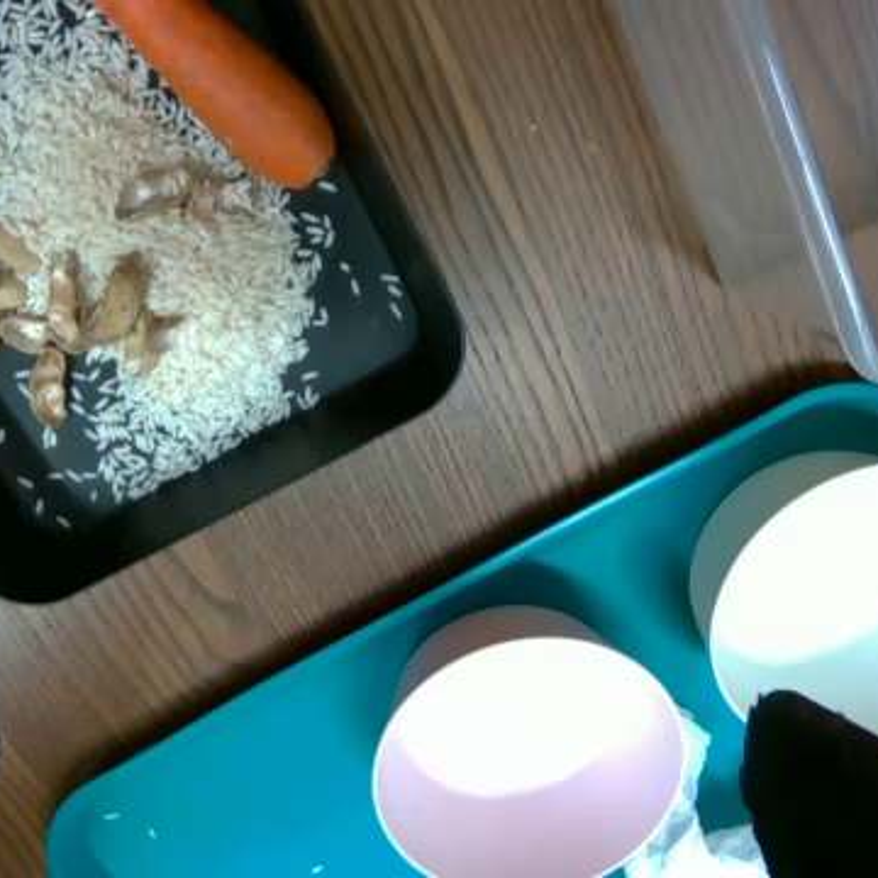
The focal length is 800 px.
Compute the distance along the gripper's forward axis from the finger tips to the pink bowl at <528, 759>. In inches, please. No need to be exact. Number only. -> 7
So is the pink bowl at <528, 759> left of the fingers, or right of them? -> right
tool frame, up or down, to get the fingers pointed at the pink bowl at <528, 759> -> down
